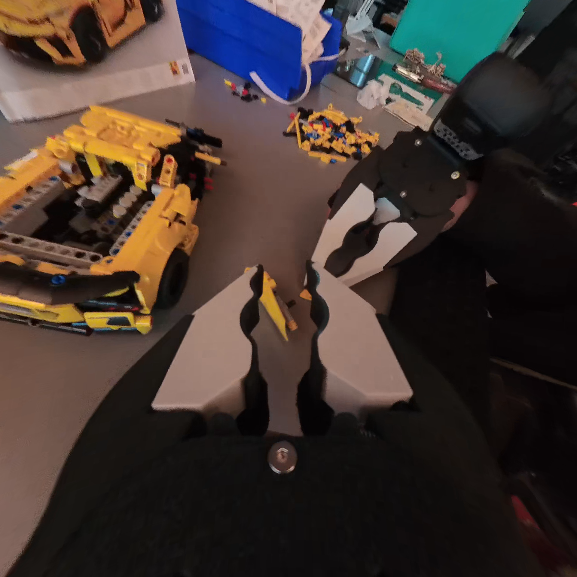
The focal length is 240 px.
How much farther than the grey table at [268, 193] is the blue bag at [259, 47] from the camera?
5 inches.
I want to know how far the grey table at [268, 193] is from the half-built yellow brick car at [103, 212].
7 inches.
The half-built yellow brick car at [103, 212] is how far from the camera?
7 inches.
what is distance of the spot at [200, 169] to the camera
10 inches.
Give me the depth of the small yellow brick sub-assembly at [276, 304].
8 inches.
Tell me: the spot at [63, 236] or the spot at [227, 316], which is nearer the camera?
The spot at [227, 316].
